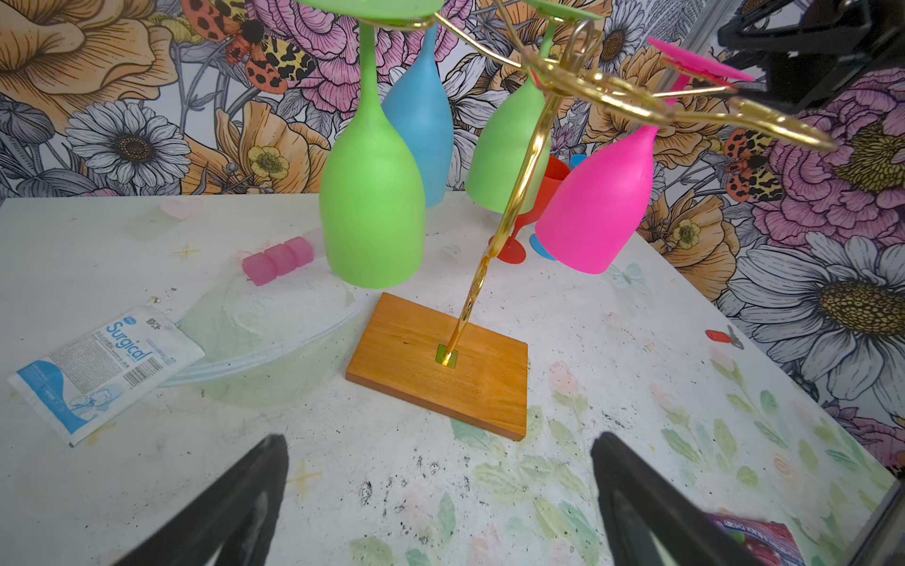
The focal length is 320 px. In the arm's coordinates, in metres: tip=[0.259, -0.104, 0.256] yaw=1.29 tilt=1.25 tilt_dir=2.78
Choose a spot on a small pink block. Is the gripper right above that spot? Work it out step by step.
Small pink block: pixel (259, 268)
Going straight down, the gripper lands at: (369, 550)
Gap right in the picture: about -0.190 m
Gap up in the picture: about 0.271 m
Picture right, in the arm's axes = (cos(yaw), sin(yaw)) = (cos(1.29), sin(1.29)) = (0.277, 0.961)
Picture up, in the arm's axes = (-sin(yaw), cos(yaw)) = (-0.961, 0.277)
Move = gap right * picture right + gap up * picture up = -0.190 * (0.277, 0.961) + 0.271 * (-0.961, 0.277) = (-0.313, -0.108) m
Target = tip + move = (0.259, -0.104) + (-0.313, -0.108) = (-0.054, -0.212) m
Length of the move = sqrt((-0.313)^2 + (-0.108)^2) = 0.331 m
Lined up (within 0.02 m)? 0.331 >= 0.02, so no
